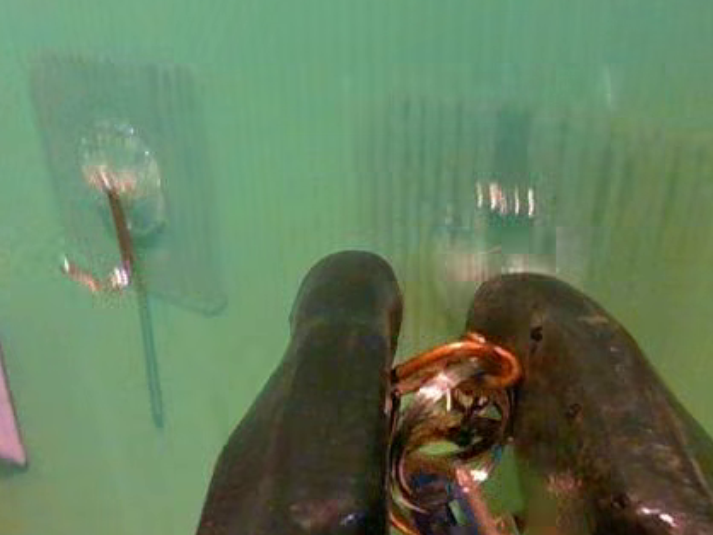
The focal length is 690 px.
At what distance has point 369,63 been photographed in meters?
0.114

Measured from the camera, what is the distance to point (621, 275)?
0.347 feet

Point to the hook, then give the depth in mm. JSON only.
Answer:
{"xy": [504, 210], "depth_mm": 111}

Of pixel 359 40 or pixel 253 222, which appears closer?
pixel 359 40

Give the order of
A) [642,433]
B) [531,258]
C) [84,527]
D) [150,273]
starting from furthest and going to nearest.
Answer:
1. [84,527]
2. [150,273]
3. [531,258]
4. [642,433]

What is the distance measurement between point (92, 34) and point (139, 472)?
0.135m

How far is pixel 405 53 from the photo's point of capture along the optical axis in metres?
0.109

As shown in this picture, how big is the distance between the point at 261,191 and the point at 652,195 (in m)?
0.074

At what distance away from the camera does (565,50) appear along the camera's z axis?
0.315ft

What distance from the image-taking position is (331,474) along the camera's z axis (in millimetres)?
61

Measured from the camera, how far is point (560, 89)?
0.324 ft

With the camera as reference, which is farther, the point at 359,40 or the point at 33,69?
the point at 33,69

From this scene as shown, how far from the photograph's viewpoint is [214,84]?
13.3cm

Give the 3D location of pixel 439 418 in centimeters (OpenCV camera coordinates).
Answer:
(1.2, 2.1, 9.9)

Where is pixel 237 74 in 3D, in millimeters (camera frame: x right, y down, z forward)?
(-22, -36, 129)

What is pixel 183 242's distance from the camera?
0.517ft

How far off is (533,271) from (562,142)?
2.3cm

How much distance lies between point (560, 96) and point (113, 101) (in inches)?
3.81
